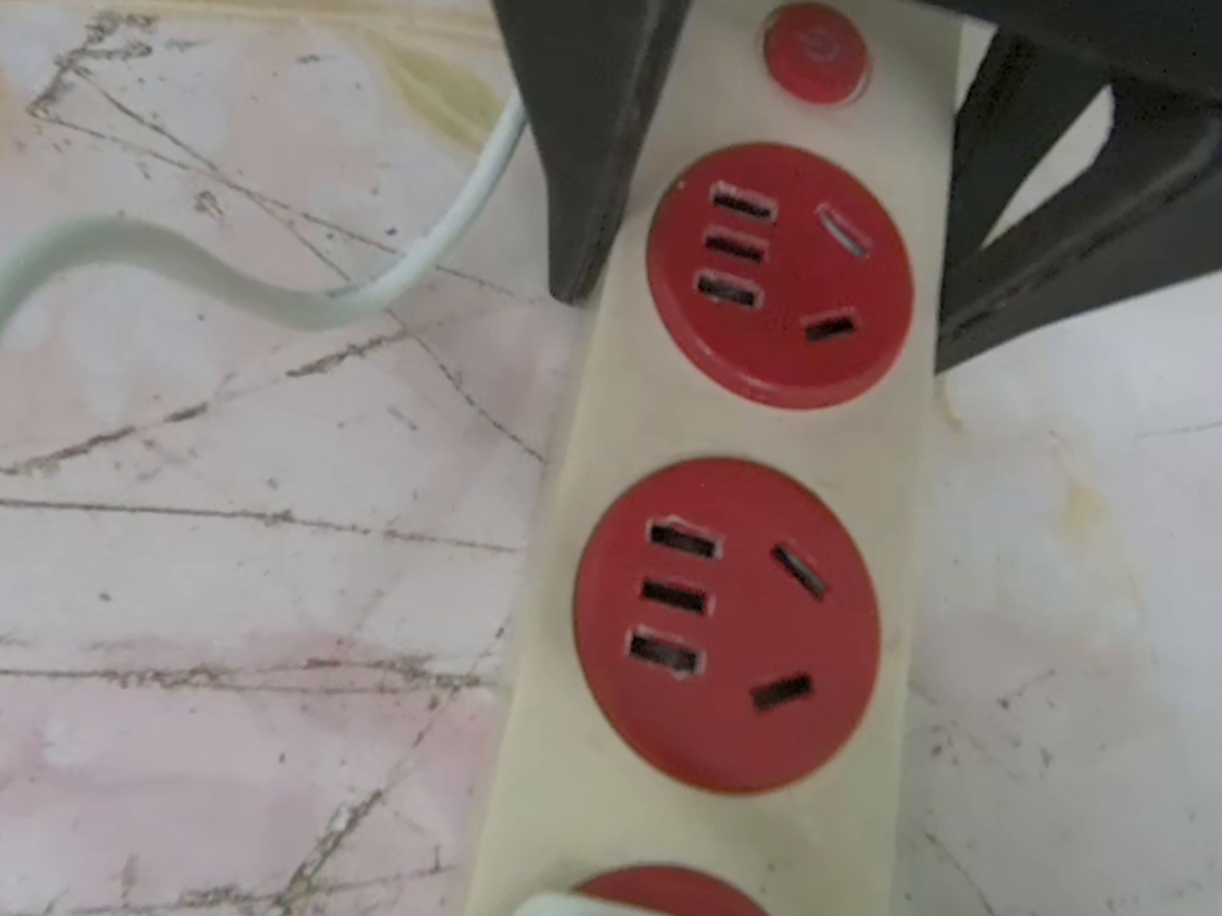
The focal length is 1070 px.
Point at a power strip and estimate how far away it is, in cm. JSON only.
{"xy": [774, 81], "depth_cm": 15.4}
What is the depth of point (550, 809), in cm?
11.5
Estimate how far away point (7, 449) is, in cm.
15.5
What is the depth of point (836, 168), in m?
0.149
